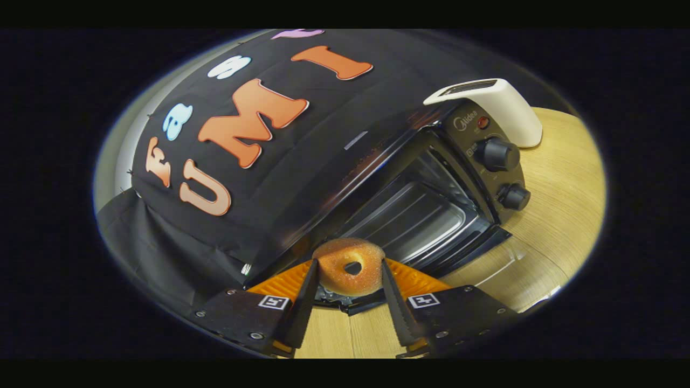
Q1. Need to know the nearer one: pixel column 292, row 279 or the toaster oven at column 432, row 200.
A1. pixel column 292, row 279

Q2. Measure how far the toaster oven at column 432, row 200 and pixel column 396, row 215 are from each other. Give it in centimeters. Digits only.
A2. 6.4

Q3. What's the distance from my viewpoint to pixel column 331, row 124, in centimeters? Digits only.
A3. 54.8

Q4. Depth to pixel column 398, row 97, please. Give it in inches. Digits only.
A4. 20.4

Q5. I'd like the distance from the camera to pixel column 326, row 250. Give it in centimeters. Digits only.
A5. 14.1

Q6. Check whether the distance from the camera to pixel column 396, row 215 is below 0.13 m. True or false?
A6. False.

